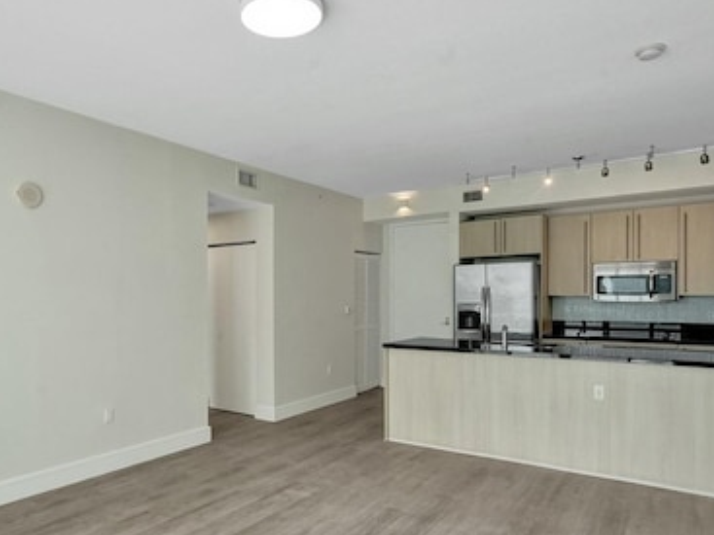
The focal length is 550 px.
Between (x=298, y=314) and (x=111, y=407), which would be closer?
(x=111, y=407)

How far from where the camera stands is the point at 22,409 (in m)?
3.59

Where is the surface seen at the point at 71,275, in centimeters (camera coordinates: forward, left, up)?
(393, 213, -6)

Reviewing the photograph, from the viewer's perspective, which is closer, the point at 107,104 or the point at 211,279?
the point at 107,104

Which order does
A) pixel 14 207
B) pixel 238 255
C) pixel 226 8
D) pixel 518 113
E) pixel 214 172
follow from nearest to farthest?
1. pixel 226 8
2. pixel 14 207
3. pixel 518 113
4. pixel 214 172
5. pixel 238 255

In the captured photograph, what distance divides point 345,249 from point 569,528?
4.47 metres

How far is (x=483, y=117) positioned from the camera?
434 cm

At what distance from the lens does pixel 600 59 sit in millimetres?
3336

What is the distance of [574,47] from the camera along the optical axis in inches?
125

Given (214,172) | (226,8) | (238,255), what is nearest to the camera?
(226,8)

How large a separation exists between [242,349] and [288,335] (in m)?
0.59

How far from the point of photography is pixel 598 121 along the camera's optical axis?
4.49m

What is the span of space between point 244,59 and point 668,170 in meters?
4.42

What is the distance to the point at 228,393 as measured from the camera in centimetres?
643

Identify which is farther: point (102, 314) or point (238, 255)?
point (238, 255)

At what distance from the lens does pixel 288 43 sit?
299 cm

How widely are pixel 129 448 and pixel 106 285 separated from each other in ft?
4.43

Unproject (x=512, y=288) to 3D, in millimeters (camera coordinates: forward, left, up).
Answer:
(6568, -1748, -251)

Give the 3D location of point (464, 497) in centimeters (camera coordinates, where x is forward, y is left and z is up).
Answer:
(388, -72, -158)

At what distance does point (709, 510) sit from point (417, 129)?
3322 millimetres

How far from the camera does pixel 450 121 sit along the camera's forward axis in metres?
4.42

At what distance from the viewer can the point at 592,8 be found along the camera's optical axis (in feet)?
9.01

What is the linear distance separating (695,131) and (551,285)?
2.27 metres
